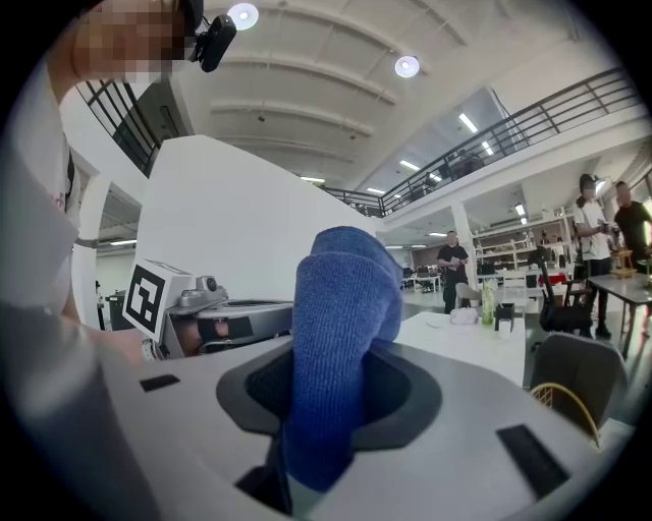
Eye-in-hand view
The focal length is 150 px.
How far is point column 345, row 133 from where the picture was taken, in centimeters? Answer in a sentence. Looking through the camera, point column 345, row 133 is about 470.8 cm away.
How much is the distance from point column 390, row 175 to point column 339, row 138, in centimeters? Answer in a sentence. distance from point column 390, row 175 to point column 339, row 138 is roughly 292.0 cm
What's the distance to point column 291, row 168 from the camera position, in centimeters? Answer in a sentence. The camera sees point column 291, row 168 at a depth of 615.4 cm.
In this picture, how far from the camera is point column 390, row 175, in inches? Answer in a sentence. The distance from the camera to point column 390, row 175 is 250.2 in.
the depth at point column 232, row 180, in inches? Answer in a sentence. Point column 232, row 180 appears at a camera distance of 71.6 in.
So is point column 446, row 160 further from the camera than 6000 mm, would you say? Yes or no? No.
